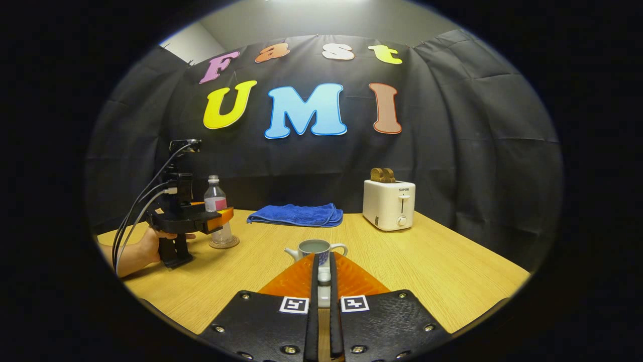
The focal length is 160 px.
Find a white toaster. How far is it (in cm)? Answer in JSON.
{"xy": [389, 197], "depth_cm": 43.3}
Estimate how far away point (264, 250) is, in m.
0.35
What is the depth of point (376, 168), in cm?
54.4
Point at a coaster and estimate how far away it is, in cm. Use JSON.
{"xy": [233, 243], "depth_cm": 35.4}
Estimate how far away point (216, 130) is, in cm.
62.9
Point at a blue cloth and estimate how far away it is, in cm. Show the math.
Location: (322, 216)
Edges: (249, 215), (342, 215)
Size in the image = 342 − 249 = 93 px
Real size ≈ 35.3 cm
Distance from the camera = focal length × real size ÷ size in the image = 160 × 35.3 ÷ 93 = 60.7 cm
